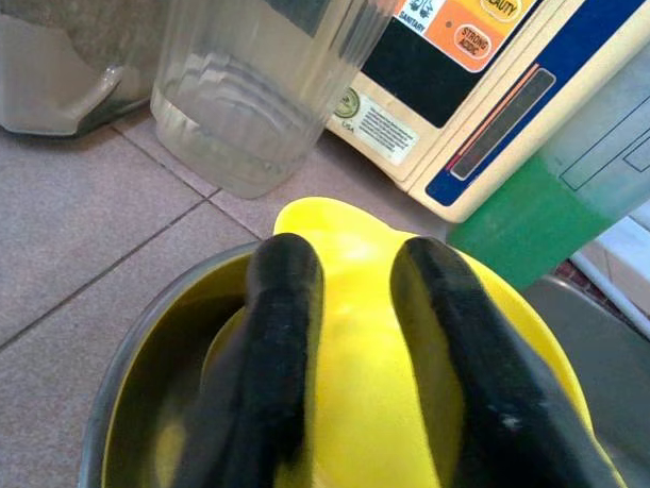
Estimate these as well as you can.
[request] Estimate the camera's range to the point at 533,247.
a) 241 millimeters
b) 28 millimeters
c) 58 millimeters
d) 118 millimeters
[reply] a) 241 millimeters
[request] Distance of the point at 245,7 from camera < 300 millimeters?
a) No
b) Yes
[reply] b) Yes
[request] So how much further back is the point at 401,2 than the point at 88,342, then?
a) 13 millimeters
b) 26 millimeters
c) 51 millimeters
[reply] c) 51 millimeters
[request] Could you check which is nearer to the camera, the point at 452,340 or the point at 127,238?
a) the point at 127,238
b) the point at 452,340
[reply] b) the point at 452,340
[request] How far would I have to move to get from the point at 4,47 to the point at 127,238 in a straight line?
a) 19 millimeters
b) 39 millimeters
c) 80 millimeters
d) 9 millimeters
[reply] c) 80 millimeters
